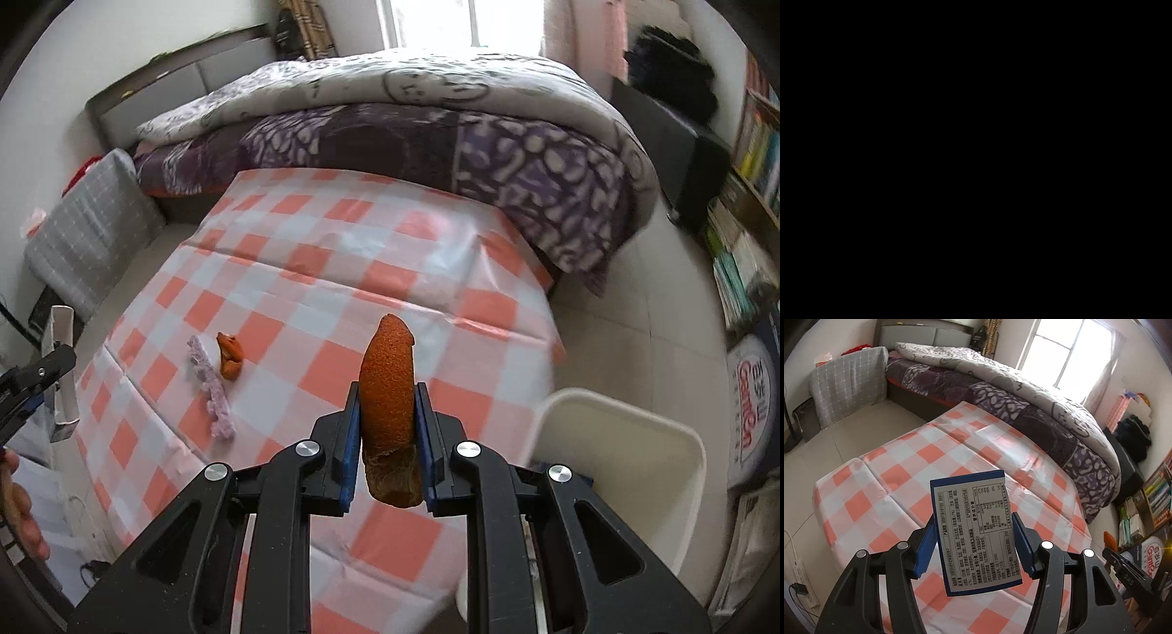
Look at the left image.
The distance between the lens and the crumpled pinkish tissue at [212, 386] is 27.7 cm.
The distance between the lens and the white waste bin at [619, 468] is 23.7 cm.
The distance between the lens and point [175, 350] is 32.6 cm.
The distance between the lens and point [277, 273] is 37.3 cm.
